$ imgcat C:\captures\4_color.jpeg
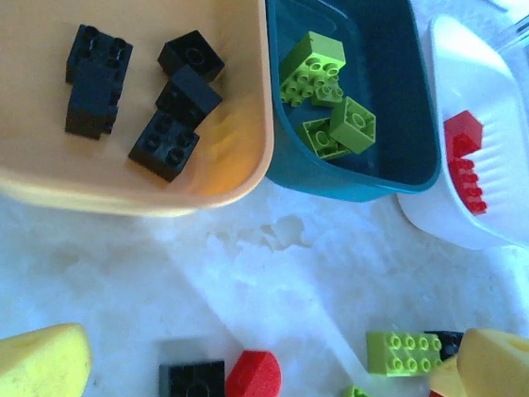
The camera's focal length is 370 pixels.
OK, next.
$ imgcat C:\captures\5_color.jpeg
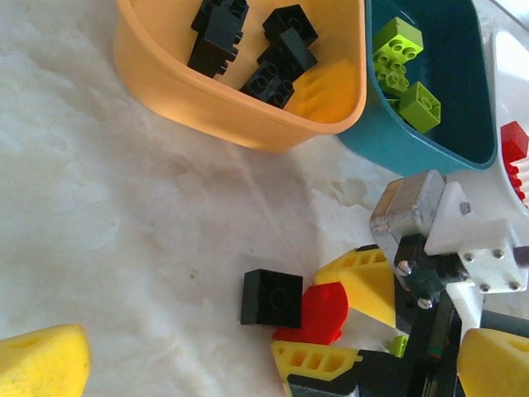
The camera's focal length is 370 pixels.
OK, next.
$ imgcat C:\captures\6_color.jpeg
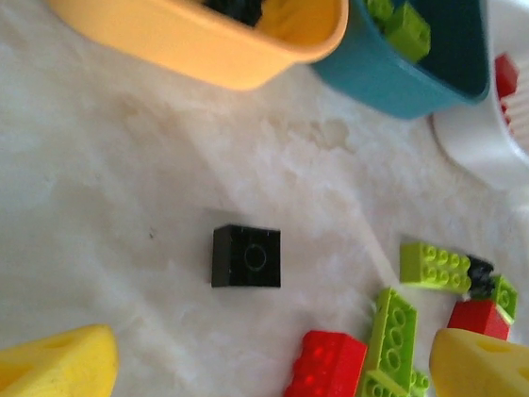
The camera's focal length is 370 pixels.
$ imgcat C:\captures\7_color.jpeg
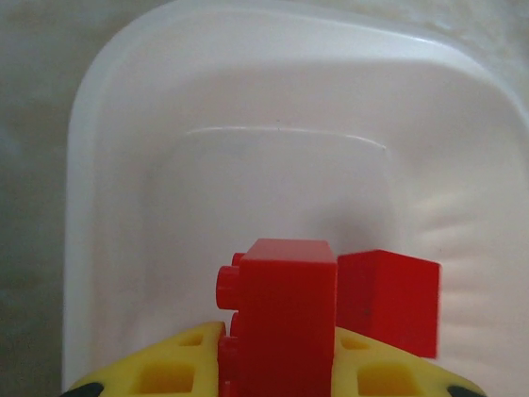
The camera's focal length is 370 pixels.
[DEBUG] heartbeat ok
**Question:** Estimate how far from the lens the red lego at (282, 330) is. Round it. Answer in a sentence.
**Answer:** The range from the camera to the red lego at (282, 330) is 0.07 meters.

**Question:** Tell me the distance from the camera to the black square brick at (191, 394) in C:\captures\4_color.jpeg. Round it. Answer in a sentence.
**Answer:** The black square brick at (191, 394) in C:\captures\4_color.jpeg is at a depth of 0.19 meters.

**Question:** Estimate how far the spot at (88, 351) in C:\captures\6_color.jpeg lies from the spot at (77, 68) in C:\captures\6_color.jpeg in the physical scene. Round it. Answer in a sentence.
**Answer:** The vector from the spot at (77, 68) in C:\captures\6_color.jpeg to the spot at (88, 351) in C:\captures\6_color.jpeg has a length of 0.16 meters.

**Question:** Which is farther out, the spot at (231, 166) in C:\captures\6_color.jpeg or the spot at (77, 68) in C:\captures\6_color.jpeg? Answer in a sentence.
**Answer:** Seen from the camera, of the spot at (231, 166) in C:\captures\6_color.jpeg and the spot at (77, 68) in C:\captures\6_color.jpeg the further one is the spot at (231, 166) in C:\captures\6_color.jpeg.

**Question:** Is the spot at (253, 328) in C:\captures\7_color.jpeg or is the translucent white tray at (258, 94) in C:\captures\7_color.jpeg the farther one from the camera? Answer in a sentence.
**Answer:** Between the spot at (253, 328) in C:\captures\7_color.jpeg and the translucent white tray at (258, 94) in C:\captures\7_color.jpeg, the more distant from the lens is the translucent white tray at (258, 94) in C:\captures\7_color.jpeg.

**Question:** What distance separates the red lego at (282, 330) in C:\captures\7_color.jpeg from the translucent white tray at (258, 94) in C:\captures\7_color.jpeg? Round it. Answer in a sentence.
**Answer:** From the red lego at (282, 330) in C:\captures\7_color.jpeg to the translucent white tray at (258, 94) in C:\captures\7_color.jpeg it is 0.13 meters.

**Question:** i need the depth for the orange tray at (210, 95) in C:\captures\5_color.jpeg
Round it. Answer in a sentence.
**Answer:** Looking through the camera, the orange tray at (210, 95) in C:\captures\5_color.jpeg is about 0.20 meters away.

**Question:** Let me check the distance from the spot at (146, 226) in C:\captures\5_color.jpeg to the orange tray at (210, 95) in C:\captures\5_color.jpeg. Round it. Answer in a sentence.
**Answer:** The vector from the spot at (146, 226) in C:\captures\5_color.jpeg to the orange tray at (210, 95) in C:\captures\5_color.jpeg has a length of 0.08 meters.

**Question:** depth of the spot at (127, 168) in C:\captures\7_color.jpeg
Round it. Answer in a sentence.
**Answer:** The depth of the spot at (127, 168) in C:\captures\7_color.jpeg is 0.15 meters.

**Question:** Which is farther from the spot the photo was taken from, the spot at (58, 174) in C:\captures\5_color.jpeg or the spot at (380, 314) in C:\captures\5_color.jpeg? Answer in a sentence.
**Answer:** Between the spot at (380, 314) in C:\captures\5_color.jpeg and the spot at (58, 174) in C:\captures\5_color.jpeg, the one that lies farther from the camera is the spot at (380, 314) in C:\captures\5_color.jpeg.

